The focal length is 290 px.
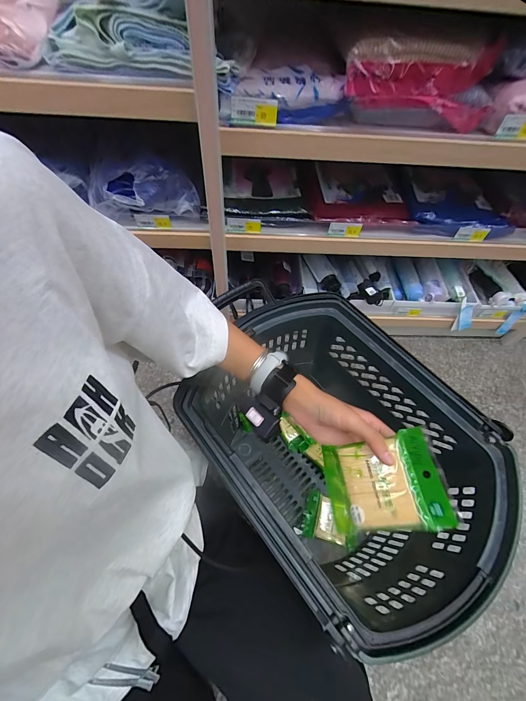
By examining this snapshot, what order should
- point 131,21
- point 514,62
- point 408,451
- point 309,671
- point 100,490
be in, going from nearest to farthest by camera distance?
point 100,490 → point 408,451 → point 309,671 → point 131,21 → point 514,62

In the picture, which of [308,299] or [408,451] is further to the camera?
[308,299]

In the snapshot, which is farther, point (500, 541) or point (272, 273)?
point (272, 273)

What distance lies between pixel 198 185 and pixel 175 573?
0.71 m

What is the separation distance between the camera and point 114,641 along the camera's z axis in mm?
327

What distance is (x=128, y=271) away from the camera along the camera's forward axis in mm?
238

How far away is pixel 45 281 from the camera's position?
0.16 m

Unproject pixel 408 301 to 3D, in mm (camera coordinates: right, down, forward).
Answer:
(428, -145, 860)

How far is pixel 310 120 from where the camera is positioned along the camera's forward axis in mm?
510

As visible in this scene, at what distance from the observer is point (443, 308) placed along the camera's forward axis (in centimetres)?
87.8

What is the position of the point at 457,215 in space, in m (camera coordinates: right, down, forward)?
(0.453, -0.315, 0.682)

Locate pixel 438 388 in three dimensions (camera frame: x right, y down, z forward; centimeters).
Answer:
(29.3, 6.4, 48.9)

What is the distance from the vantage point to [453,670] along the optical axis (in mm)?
582

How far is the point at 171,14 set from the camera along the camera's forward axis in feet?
1.41

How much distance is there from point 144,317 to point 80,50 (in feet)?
1.61

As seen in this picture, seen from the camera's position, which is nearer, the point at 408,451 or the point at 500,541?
the point at 408,451

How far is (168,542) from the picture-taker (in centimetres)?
28.5

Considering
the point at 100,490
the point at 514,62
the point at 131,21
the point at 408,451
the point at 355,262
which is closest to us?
the point at 100,490

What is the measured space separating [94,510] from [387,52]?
721mm

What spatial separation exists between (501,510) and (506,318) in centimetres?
71.0

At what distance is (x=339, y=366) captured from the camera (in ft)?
2.10

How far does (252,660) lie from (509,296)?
41.46 inches

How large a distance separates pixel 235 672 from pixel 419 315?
0.90 m
